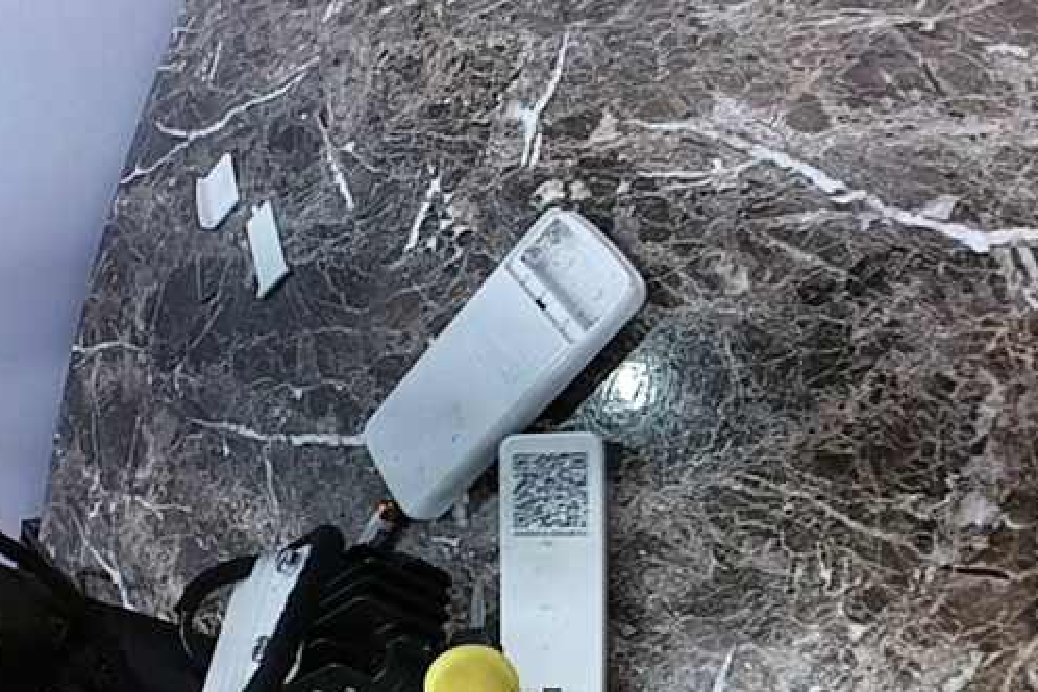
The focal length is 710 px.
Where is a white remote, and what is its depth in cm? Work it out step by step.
Pixel: (565, 290)
Edge pixels: (387, 484), (608, 243)
Size in the image = √((608 - 387)² + (484 - 243)²) = 327 px
Real size ≈ 13.0 cm
Depth = focal length × real size / size in the image = 710 × 13.0 / 327 = 28.2 cm
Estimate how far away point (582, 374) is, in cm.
26.6
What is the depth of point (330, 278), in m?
0.367
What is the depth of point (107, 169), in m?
0.626
